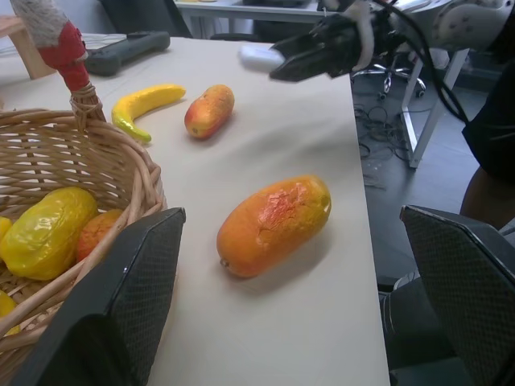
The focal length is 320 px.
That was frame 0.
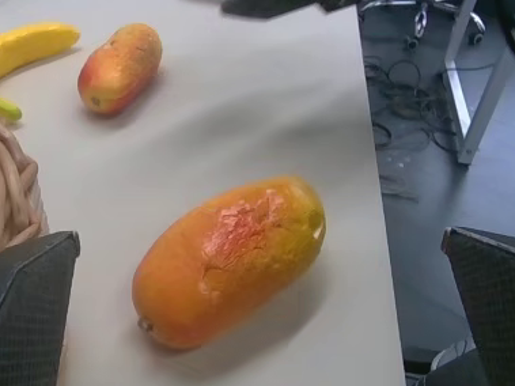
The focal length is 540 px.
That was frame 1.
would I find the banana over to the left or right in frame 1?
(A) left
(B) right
(A) left
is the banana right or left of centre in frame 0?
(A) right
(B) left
(B) left
